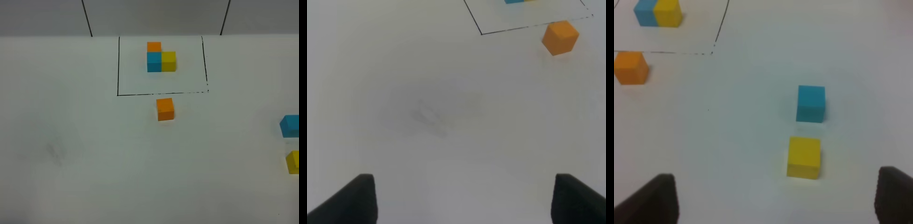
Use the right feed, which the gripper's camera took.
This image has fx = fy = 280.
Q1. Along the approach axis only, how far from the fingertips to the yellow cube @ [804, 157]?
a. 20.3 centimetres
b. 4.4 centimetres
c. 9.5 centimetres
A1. a.

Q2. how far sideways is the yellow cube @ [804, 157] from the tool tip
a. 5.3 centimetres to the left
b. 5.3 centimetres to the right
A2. b.

